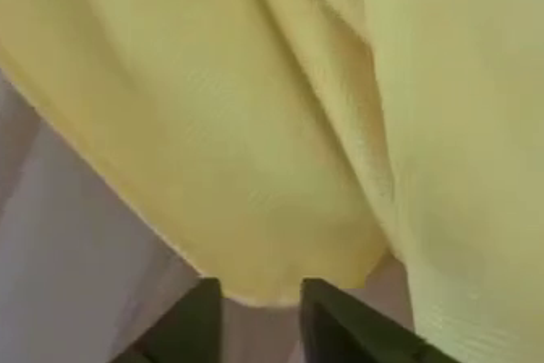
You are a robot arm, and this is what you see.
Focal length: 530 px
Are my fingertips within 4 centimetres of the yellow towel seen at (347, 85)? Reply YES or NO. Answer: NO.
